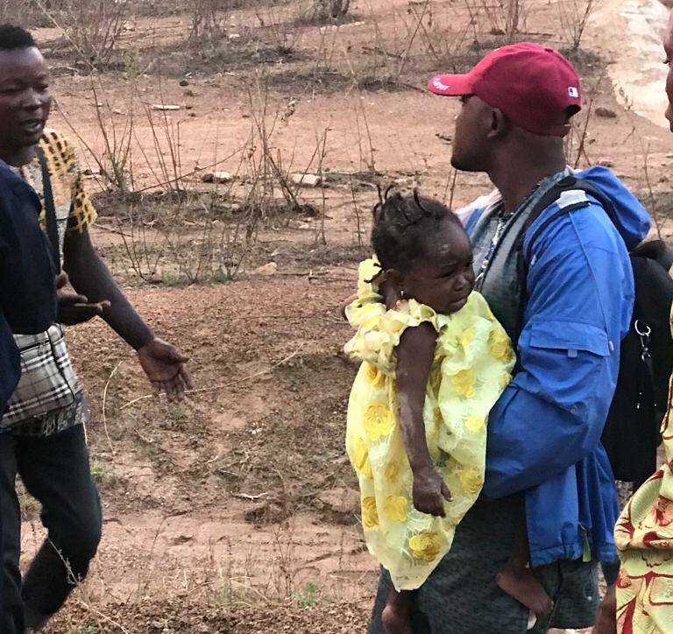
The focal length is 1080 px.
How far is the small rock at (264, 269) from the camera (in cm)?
673.0
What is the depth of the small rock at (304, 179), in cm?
878.1
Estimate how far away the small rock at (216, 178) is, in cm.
878.9
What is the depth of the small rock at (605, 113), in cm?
1103.9
